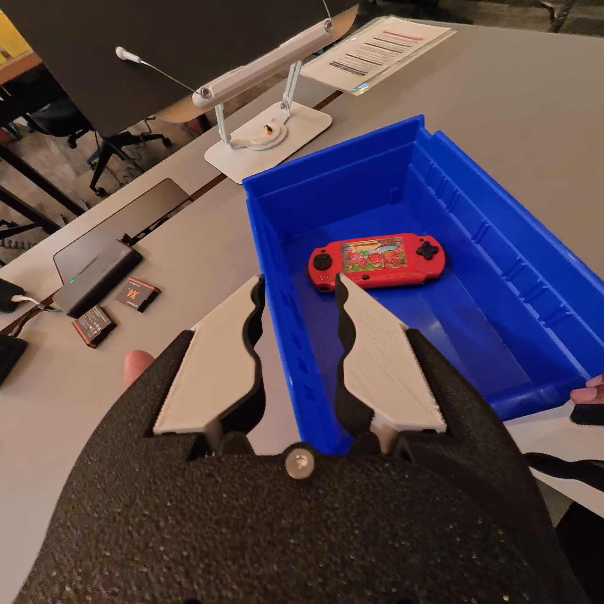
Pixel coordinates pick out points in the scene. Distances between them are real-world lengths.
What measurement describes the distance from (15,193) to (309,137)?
3.032 metres

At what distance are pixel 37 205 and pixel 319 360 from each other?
282.6cm

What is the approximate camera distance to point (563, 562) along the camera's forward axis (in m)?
0.043

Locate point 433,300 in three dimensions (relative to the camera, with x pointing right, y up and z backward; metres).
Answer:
(0.146, 0.001, -0.281)

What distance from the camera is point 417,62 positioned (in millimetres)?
516

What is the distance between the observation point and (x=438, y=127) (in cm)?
41.3

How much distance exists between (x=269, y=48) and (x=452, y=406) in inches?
17.86

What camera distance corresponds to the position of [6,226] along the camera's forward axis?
1.852 metres

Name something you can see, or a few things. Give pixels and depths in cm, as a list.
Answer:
- blue plastic bin (330, 183): 31.0 cm
- red handheld game toy (376, 261): 29.6 cm
- laminated sheet (379, 52): 56.5 cm
- dark grey box (94, 271): 38.5 cm
- white stand (271, 137): 47.4 cm
- grey table (182, 274): 37.7 cm

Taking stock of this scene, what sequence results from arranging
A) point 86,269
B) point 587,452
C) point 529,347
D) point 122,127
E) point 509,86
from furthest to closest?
point 509,86
point 86,269
point 122,127
point 529,347
point 587,452

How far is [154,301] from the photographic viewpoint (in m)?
0.364

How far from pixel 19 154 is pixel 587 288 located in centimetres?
406.5

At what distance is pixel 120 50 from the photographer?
10.99 inches

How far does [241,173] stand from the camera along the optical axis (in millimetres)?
458

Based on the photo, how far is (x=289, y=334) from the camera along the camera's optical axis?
8.43 inches

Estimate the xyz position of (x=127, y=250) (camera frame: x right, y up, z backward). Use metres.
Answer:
(-0.269, 0.079, -0.391)

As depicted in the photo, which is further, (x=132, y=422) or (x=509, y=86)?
(x=509, y=86)

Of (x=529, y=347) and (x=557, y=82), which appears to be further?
(x=557, y=82)
